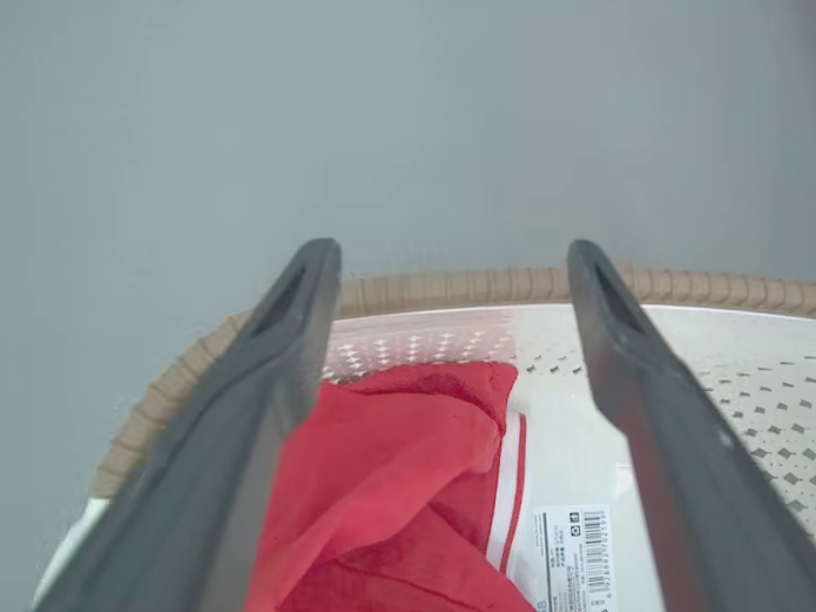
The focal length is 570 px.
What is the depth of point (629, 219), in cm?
35.6
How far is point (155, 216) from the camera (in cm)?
32.2
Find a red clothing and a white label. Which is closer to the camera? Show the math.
Red clothing: pixel (371, 566), depth ~ 21.4 cm
White label: pixel (570, 580), depth ~ 28.4 cm
Depths: 21.4 < 28.4
Closer to the camera: red clothing
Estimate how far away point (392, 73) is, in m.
0.365
